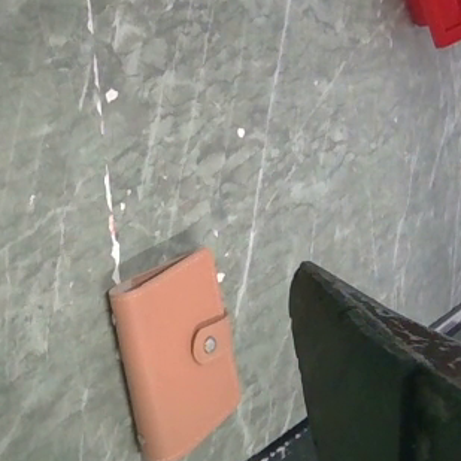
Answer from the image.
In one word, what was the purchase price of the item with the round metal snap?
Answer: Unknown
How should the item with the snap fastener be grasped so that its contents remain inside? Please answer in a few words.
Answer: Gently, keeping the strap fastened
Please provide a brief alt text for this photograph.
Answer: Snap-fastened wallet on a scratched surface
What's your best estimate of how long the card holder seen at (176, 370) is? Report lengths in cm. Answer in JSON.
Answer: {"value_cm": 11.8}
Give me the range from the camera to the card holder seen at (176, 370). Report lengths in cm. Answer in JSON.
Answer: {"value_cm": 36.2}
